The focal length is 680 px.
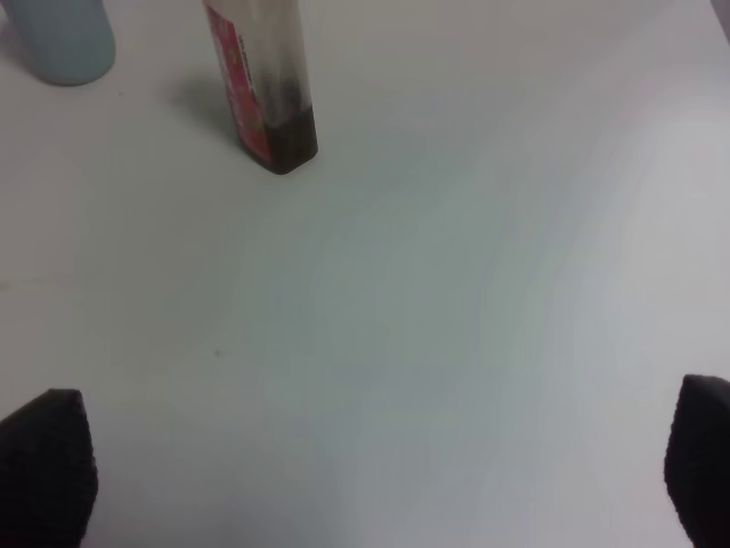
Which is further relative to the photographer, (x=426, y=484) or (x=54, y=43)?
(x=54, y=43)

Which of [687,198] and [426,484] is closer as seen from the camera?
[426,484]

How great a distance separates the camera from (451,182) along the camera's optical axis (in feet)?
1.464

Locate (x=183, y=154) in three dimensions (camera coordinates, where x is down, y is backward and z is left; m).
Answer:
(-0.084, -0.470, 0.122)

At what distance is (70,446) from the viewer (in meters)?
0.109

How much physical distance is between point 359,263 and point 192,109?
0.623 feet

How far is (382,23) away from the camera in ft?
1.829

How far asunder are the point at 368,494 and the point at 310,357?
0.081 metres

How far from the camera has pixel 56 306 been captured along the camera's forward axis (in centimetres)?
39.7

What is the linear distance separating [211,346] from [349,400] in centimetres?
8.3

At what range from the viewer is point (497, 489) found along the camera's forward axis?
323 mm

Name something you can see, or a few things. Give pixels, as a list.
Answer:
- bottle [272,96]

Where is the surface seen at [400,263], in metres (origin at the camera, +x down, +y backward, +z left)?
(-0.009, -0.406, -0.023)

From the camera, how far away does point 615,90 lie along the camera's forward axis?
0.496m

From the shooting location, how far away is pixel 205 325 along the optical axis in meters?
0.384

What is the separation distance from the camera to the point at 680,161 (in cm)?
45.1

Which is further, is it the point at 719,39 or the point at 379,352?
the point at 719,39

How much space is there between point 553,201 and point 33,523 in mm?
383
